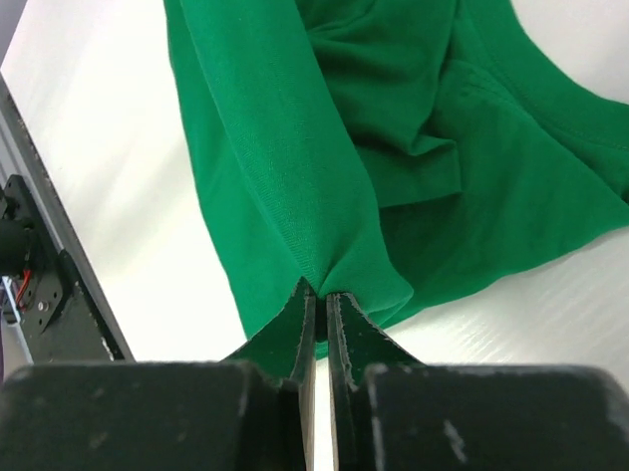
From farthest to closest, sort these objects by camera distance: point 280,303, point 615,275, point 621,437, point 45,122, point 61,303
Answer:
1. point 45,122
2. point 61,303
3. point 280,303
4. point 615,275
5. point 621,437

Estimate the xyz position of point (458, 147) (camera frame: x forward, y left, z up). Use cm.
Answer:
(21.9, -7.4, 4.5)

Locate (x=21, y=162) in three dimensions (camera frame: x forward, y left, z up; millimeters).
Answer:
(530, 357, 89)

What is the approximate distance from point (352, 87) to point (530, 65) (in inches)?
3.65

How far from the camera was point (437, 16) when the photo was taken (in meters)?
0.229

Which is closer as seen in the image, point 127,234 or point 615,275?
point 615,275

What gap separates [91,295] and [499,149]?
392mm

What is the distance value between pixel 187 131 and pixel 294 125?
0.217 meters

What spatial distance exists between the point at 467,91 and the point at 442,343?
13.0 centimetres

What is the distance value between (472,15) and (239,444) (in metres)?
0.246

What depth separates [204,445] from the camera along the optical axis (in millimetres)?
31

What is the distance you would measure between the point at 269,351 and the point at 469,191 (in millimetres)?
163

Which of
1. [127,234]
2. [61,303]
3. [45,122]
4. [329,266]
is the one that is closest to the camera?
[329,266]

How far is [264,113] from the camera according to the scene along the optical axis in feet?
0.442

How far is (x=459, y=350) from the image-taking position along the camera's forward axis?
215mm

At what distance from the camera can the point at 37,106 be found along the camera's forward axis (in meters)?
0.521

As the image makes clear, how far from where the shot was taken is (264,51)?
136mm

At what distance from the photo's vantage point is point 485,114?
0.687 ft

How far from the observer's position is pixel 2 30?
60.6cm

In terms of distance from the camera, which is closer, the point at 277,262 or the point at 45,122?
the point at 277,262

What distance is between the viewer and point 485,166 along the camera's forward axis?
209 millimetres

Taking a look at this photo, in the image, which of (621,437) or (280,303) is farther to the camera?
(280,303)

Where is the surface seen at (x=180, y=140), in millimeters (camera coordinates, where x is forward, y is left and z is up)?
(356, 110, 78)
